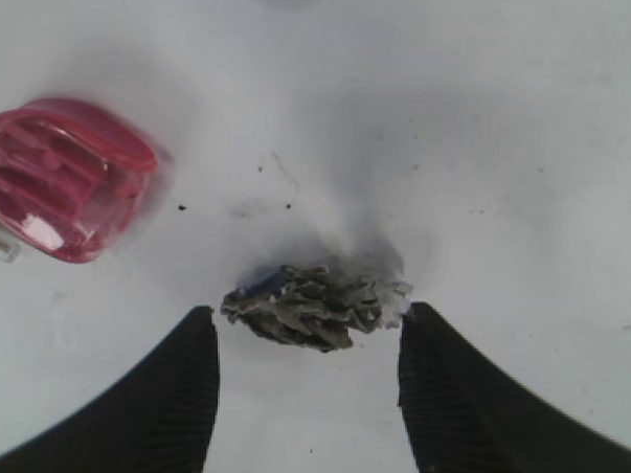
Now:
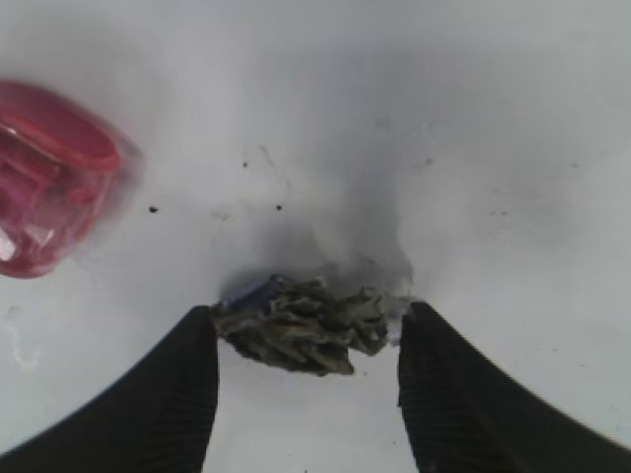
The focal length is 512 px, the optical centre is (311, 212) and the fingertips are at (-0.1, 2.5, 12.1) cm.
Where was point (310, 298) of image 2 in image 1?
[315, 282]
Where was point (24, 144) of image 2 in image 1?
[80, 147]
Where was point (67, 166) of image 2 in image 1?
[115, 167]
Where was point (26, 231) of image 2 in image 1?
[77, 224]
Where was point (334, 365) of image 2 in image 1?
[335, 340]
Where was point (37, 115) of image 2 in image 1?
[90, 124]
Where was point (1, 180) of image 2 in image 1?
[60, 179]
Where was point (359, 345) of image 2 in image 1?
[357, 323]
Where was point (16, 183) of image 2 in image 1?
[72, 182]
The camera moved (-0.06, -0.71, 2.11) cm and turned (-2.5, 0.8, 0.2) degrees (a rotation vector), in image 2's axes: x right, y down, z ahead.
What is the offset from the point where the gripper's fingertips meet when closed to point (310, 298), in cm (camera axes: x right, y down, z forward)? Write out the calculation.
Same point in image 1: (315, 282)
Lens distortion: small
Corrected for the turn = (315, 282) rotated by (2.5, -0.8, -0.2) degrees = (308, 259)
Shift in y = 259 - 298 = -39 px
Pixels from centre = 259 - 212 = 47 px
Depth = (focal length · move down - pixels from centre · move ahead) / shift = (512 · (-0.71) - 47 · 2.11) / (-39) = (-363.52 - 99.17) / (-39) = -462.69 / (-39) = 11.9 cm
Right of the camera = (x - centre x) · depth / focal length = (310 - 311) · 11.9 / 512 = 0.0 cm
Down from the camera = (y - centre y) · depth / focal length = (298 - 212) · 11.9 / 512 = 2.0 cm
Offset = (right, down, depth) - fingertips = (0.0, 2.0, 11.9) - (-0.1, 2.5, 12.1) = (0.1, -0.5, -0.2) cm
If I closed now, would that point be between the fingertips? yes
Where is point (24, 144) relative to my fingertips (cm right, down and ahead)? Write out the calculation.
Same point in image 1: (80, 147)
Lens distortion: small
Corrected for the turn = (80, 147) rotated by (2.5, -0.8, -0.2) degrees = (70, 124)
Shift in x = 70 - 24 = 46 px
Pixels from centre = 70 - 311 = -241 px
Depth = (focal length · move right - pixels from centre · move ahead) / shift = (512 · (-0.06) - (-241) · 2.11) / 46 = (-30.72 - (-508.51)) / 46 = 477.79 / 46 = 10.4 cm
Right of the camera = (x - centre x) · depth / focal length = (24 - 311) · 10.4 / 512 = -5.8 cm
Down from the camera = (y - centre y) · depth / focal length = (144 - 212) · 10.4 / 512 = -1.4 cm
Offset = (right, down, depth) - fingertips = (-5.8, -1.4, 10.4) - (-0.1, 2.5, 12.1) = (-5.7, -3.9, -1.7) cm
If I closed now, would that point be between the fingertips? no
